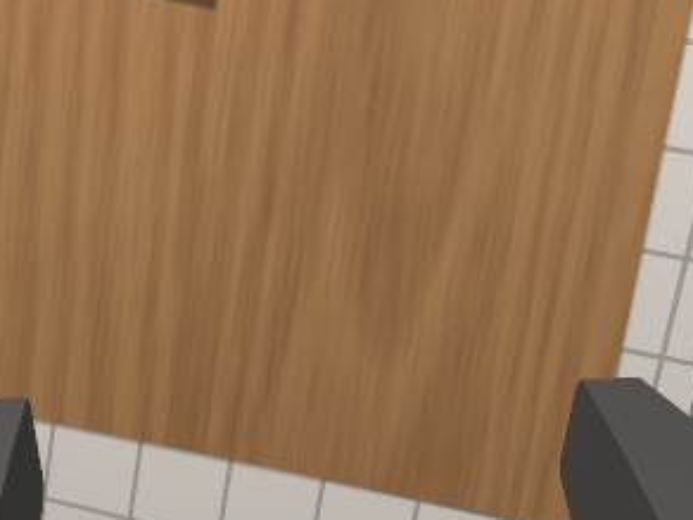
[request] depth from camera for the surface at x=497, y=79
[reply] Looks like 38.5 centimeters.
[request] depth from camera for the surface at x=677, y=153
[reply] Looks like 38.6 centimeters.
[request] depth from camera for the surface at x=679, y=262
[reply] Looks like 39.4 centimeters.
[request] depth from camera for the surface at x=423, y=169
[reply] Looks like 39.5 centimeters.
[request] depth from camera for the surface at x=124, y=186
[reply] Looks like 40.8 centimeters.
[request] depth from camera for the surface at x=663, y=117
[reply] Looks like 38.3 centimeters.
